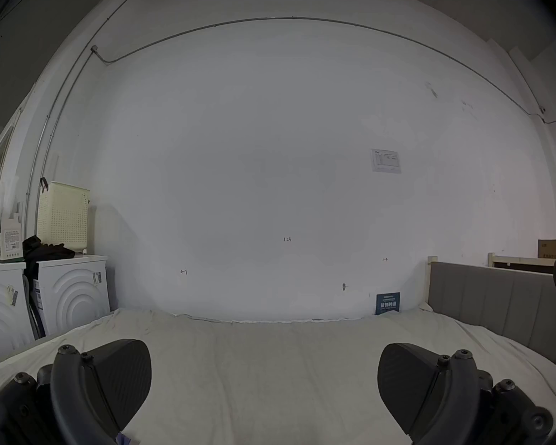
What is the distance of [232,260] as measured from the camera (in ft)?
3.736

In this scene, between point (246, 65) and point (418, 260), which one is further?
point (246, 65)

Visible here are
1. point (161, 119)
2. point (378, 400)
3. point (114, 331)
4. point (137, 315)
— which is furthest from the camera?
point (161, 119)

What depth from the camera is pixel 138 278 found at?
1.142 meters

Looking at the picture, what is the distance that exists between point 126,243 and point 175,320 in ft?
2.321

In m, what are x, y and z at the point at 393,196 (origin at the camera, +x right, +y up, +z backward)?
(0.740, 0.181, -1.171)

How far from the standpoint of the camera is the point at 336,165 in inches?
46.92

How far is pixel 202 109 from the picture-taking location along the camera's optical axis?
1.239m

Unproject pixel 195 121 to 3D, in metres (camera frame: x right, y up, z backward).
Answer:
(-0.557, 0.712, -1.232)

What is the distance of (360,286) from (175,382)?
106.1cm

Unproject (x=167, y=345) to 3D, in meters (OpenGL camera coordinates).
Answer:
(-0.442, -0.486, -0.632)

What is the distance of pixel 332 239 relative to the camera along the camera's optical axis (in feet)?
3.761

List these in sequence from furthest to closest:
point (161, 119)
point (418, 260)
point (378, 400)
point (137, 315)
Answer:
point (161, 119), point (418, 260), point (137, 315), point (378, 400)

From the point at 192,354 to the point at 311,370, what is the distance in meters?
0.433

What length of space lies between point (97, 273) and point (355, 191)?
1724 millimetres

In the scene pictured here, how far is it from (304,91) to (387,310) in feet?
5.094

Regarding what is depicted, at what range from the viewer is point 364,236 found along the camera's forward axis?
114.6 centimetres

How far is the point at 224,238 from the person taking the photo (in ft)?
3.786

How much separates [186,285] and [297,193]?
2.881 ft

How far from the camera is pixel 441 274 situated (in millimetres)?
909

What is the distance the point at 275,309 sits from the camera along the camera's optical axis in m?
1.099

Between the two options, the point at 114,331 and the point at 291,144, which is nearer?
the point at 114,331

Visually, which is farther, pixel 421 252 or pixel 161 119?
pixel 161 119
